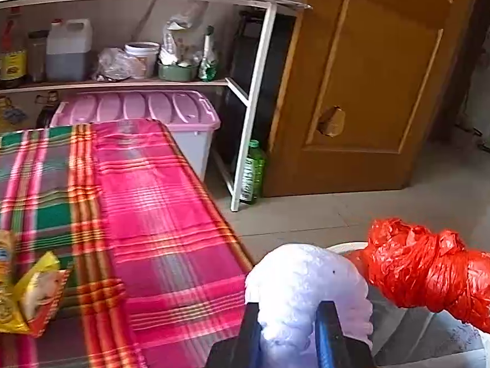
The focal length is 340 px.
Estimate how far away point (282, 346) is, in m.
0.099
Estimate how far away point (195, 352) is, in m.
0.195
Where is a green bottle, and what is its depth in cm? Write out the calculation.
Location: (254, 166)
Edge pixels: (249, 203), (257, 141)
Apparent span = √((257 - 249)² + (203 - 141)²) = 63 px
Physical span ≈ 22.3 cm
Distance from the camera = focal length × physical span / apparent span = 340 × 22.3 / 63 = 120.3 cm
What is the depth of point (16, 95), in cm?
86.8
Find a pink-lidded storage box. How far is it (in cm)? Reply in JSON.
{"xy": [189, 116], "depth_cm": 98.7}
